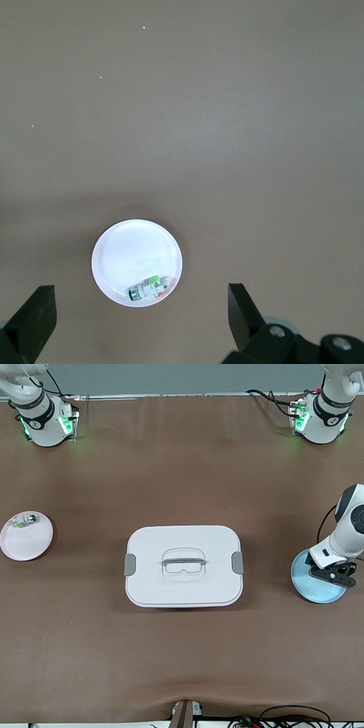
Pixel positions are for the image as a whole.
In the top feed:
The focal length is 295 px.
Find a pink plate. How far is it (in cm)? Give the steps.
Pixel: (137, 262)
Edges: (91, 263), (182, 263)
Apparent size = 182 - 91 = 91 px
Physical size ≈ 18.4 cm
Distance = focal length * physical size / apparent size = 295 * 18.4 / 91 = 59.6 cm
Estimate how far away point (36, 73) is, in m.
0.572
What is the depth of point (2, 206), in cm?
59.6
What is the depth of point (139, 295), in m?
0.583
